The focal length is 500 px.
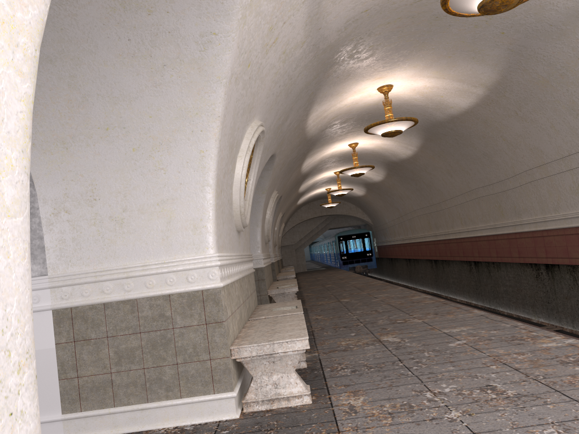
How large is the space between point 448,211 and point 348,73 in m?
8.68

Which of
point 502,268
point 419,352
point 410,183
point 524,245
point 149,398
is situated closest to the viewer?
point 149,398

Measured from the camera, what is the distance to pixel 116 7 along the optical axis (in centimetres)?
304

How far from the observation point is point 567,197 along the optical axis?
29.1 feet

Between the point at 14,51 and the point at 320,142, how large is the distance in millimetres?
11387

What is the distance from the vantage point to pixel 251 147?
506 cm

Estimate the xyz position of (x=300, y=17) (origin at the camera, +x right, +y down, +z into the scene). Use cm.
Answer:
(10, -185, 463)

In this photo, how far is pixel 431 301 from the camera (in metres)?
8.86

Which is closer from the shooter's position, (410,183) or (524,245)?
(524,245)

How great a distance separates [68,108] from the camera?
3569 mm

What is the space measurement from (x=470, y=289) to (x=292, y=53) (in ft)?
38.1

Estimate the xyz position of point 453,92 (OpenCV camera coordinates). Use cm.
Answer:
(307, -233, 941)

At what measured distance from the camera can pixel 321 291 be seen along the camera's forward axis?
14.0 m

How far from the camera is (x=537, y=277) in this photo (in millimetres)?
10653

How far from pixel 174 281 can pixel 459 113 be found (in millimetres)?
8155

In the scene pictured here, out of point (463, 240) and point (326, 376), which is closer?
point (326, 376)

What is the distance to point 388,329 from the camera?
6.59 metres

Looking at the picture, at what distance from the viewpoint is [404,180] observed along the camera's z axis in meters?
17.4

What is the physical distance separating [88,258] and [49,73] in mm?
1366

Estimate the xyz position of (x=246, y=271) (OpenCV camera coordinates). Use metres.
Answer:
(-0.52, 0.65, 6.00)

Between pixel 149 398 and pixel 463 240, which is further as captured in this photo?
pixel 463 240

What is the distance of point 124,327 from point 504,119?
809cm

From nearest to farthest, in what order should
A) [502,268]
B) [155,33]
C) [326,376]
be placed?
[155,33]
[326,376]
[502,268]
